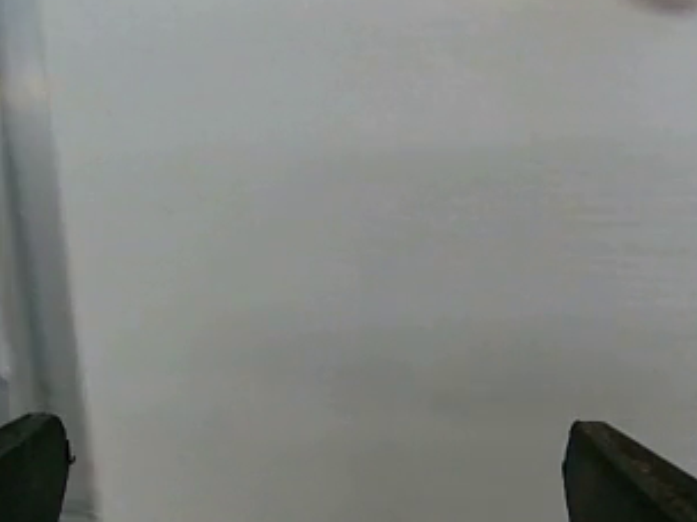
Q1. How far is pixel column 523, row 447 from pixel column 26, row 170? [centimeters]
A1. 23.1

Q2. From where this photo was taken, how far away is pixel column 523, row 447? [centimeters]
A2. 34.4

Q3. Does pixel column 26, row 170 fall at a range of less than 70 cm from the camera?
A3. yep

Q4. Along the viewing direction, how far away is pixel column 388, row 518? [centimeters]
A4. 36.3

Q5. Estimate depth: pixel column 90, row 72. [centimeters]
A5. 35.3

